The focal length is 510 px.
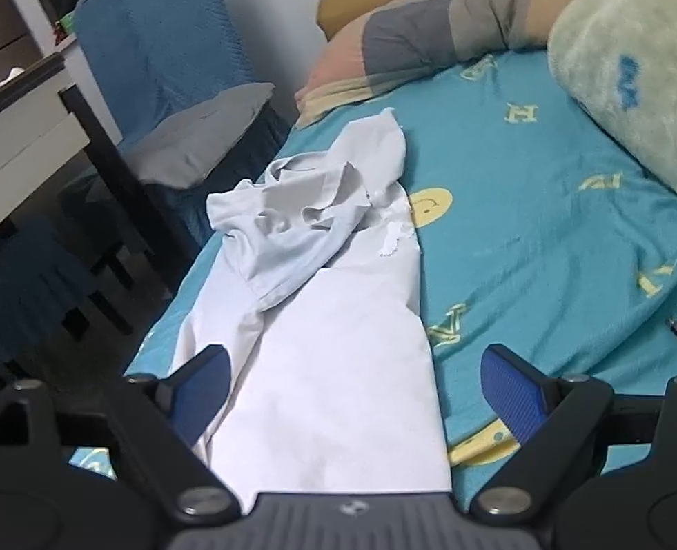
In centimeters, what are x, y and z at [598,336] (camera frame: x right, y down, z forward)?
(17.0, 4.3, 30.5)

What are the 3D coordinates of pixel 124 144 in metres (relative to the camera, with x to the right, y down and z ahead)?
(-0.718, -0.423, 1.566)

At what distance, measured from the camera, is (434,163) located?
1.874 feet

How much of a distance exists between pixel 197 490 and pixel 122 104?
178.4cm

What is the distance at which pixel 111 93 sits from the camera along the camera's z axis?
156.2 cm

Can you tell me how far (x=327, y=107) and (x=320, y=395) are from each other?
0.612m

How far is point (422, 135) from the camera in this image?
642 mm

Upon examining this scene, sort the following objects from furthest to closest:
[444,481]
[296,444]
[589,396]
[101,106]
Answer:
[101,106] > [296,444] > [444,481] > [589,396]

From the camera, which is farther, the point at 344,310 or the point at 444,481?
the point at 344,310

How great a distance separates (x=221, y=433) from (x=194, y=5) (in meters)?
1.128

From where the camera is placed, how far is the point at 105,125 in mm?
1820

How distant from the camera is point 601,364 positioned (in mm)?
297

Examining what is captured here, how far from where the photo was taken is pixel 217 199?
1.976ft

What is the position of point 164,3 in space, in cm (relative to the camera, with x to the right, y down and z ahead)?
(-47.0, -71.0, 116.5)

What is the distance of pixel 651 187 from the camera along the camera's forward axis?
393mm

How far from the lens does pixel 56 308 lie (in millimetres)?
1187

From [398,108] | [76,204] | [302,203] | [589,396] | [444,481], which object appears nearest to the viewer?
[589,396]

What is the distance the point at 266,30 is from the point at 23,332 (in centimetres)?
104.4

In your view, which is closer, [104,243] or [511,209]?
[511,209]

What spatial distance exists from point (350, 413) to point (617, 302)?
20.2 centimetres

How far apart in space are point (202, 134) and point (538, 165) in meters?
0.802

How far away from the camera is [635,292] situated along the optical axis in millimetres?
324

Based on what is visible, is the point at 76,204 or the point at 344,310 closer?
the point at 344,310
